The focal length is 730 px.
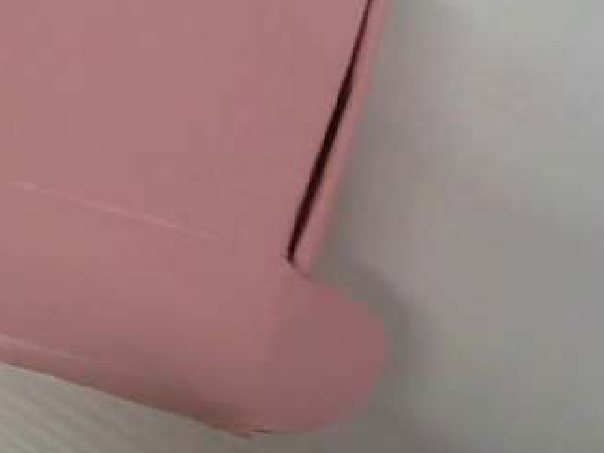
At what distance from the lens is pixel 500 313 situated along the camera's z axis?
0.682 ft

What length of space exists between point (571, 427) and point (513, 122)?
91 millimetres

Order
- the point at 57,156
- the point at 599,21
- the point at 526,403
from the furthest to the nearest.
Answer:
the point at 599,21 > the point at 526,403 > the point at 57,156

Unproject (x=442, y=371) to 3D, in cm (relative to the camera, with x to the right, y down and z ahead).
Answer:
(3.7, 3.9, 20.0)

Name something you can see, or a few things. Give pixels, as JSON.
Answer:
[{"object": "narrow side wall", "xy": [367, 81]}]

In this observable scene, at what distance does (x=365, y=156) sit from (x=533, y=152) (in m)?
0.052

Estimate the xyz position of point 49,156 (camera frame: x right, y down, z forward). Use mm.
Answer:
(-59, -16, 166)

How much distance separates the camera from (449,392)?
0.650 feet

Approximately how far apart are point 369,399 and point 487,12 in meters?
0.135

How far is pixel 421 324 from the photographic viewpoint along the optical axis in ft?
0.672

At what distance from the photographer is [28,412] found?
7.33 inches

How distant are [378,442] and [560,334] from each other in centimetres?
5.9

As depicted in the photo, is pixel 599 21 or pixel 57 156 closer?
pixel 57 156

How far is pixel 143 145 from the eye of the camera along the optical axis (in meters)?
0.170

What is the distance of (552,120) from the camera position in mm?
233

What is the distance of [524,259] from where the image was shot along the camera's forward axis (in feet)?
0.704

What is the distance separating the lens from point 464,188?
22.1 centimetres

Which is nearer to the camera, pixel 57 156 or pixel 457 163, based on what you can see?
pixel 57 156
